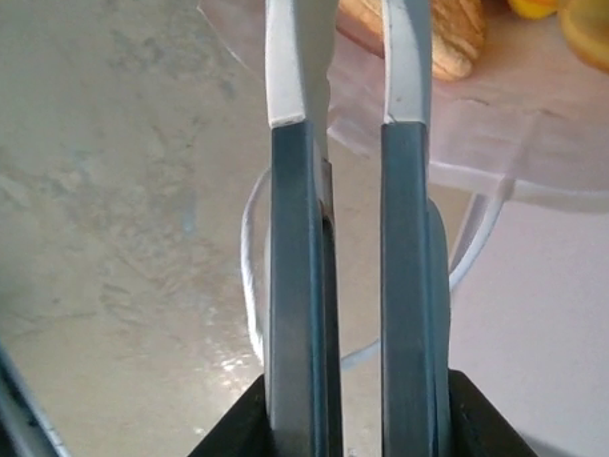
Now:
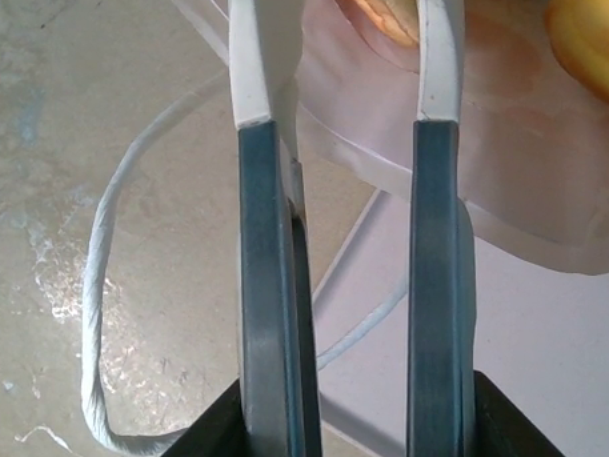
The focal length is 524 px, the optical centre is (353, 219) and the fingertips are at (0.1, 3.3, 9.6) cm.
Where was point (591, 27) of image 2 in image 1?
[590, 23]
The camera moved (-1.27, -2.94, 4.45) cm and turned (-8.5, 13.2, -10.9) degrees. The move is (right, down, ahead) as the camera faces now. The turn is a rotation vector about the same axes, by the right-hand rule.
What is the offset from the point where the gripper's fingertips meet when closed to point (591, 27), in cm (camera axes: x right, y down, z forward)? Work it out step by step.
In image 1: (590, 23)
Lens distortion: small
Without the rotation = (590, 23) rotated by (8.5, -13.2, 10.9) degrees = (504, -13)
Parallax in x = 504 − 591 = -87 px
Pixels from centre = 504 − 353 = 151 px
Depth = (focal length × move right − pixels from centre × move ahead) / parallax = (524 × (-1.27) − 151 × 4.45) / (-87) = (-665.48 − 671.95) / (-87) = -1337.43 / (-87) = 15.4 cm
Right of the camera = (x − centre x) × depth / focal length = (591 − 353) × 15.4 / 524 = 7.0 cm
Down from the camera = (y − centre y) × depth / focal length = (27 − 219) × 15.4 / 524 = -5.6 cm
Offset = (right, down, depth) − fingertips = (7.0, -5.6, 15.4) − (0.1, 3.3, 9.6) = (6.9, -8.9, 5.8) cm
Between the fingers? no
